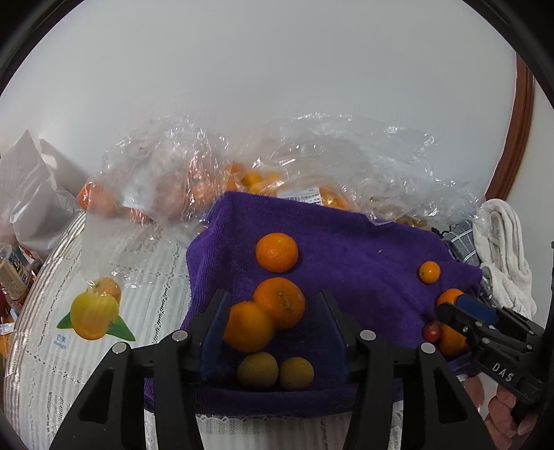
Work out how far the purple towel at pixel [346, 263] is from the camera's viewpoint. I need it in inches. Tell me briefly.
=> Estimated at 9.2 inches.
I'm trying to figure out how much farther back the spot at pixel [319, 196] is than the spot at pixel [382, 348]. Any idea? I need it in inches. Tell me briefly.
=> 8.0 inches behind.
distance camera the spot at pixel [301, 359]
I need it in inches. Tell me briefly.
=> The camera is 5.0 inches from the spot at pixel [301, 359].
